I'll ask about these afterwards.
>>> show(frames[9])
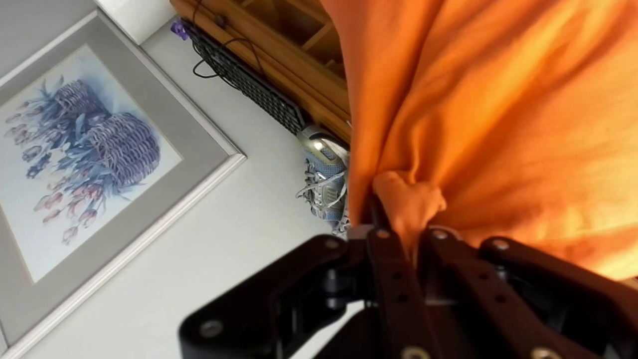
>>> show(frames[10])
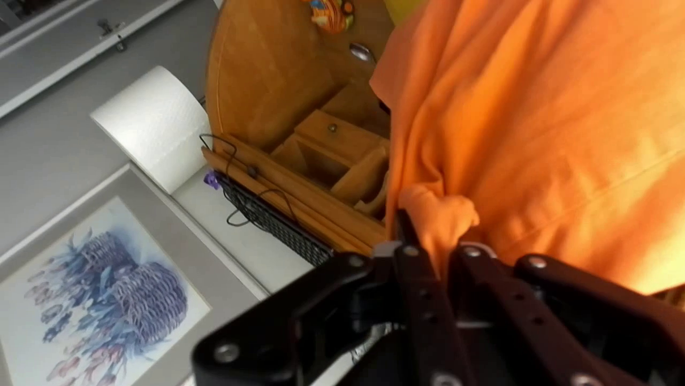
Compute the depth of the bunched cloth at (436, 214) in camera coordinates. Approx. 14.1 cm.
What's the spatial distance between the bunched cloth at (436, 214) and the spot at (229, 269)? Approx. 95.9 cm.
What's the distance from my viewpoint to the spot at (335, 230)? Approx. 69.3 cm.
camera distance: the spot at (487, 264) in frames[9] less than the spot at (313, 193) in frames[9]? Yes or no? Yes.
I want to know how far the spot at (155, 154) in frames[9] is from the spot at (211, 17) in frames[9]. Approx. 40.2 cm.
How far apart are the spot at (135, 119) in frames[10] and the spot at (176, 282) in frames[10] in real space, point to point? Approx. 43.5 cm.
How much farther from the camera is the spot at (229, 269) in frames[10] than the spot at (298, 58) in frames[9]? 36.8 cm.
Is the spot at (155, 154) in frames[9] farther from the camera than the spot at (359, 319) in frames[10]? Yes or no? Yes.
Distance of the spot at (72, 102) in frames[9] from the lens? Approx. 110.9 cm.
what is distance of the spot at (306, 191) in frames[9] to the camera Approx. 80.7 cm.
